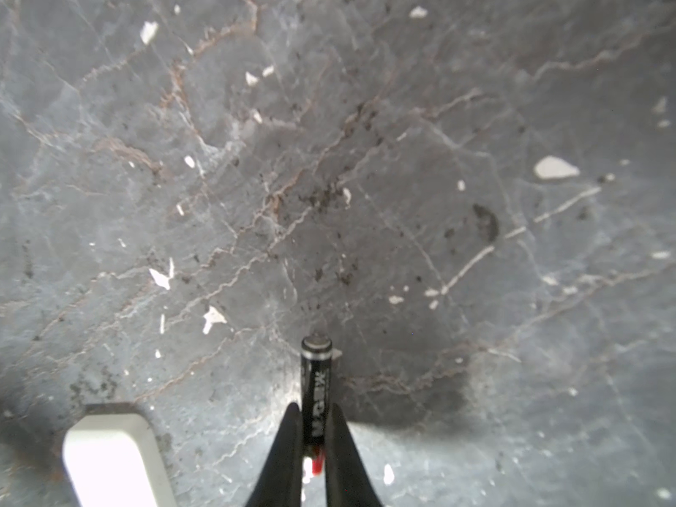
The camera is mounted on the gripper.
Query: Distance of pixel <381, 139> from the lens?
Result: 8.1 centimetres
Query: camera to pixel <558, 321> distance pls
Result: 8.2 centimetres
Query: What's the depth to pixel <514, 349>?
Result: 8.6 centimetres
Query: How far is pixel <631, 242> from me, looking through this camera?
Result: 7.6 centimetres
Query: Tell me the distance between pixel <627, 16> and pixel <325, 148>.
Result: 7.2 centimetres
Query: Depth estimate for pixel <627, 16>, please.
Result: 6.8 centimetres
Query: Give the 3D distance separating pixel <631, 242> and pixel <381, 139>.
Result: 6.6 centimetres
